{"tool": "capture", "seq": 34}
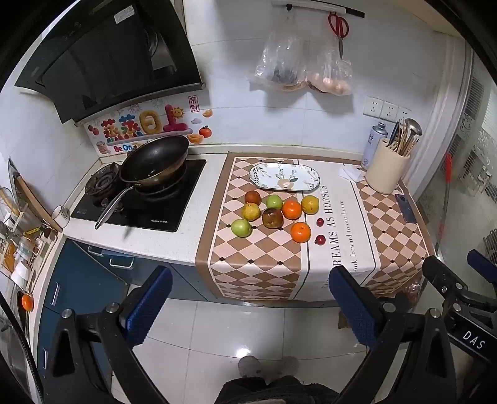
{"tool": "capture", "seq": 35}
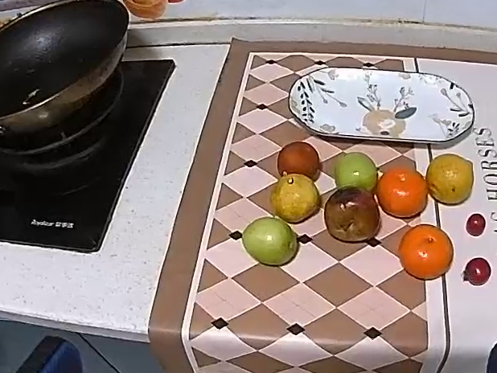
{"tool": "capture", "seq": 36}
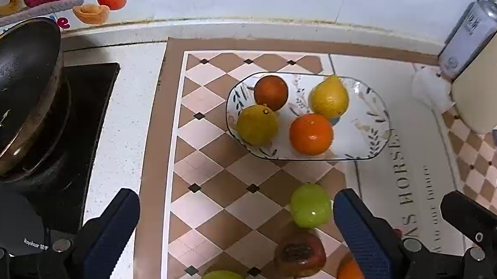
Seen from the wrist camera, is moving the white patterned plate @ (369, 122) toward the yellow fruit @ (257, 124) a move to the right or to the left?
left
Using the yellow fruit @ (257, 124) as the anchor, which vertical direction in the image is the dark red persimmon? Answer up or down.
down
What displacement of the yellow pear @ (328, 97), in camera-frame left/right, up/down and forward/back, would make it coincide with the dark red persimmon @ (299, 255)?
6.6 cm left / 19.1 cm down / 11.0 cm back
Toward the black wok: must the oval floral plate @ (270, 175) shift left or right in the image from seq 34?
left
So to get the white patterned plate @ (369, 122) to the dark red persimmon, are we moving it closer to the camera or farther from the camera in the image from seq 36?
closer
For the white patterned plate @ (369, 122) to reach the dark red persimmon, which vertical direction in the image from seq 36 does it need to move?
down
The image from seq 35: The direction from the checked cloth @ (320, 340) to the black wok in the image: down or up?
up
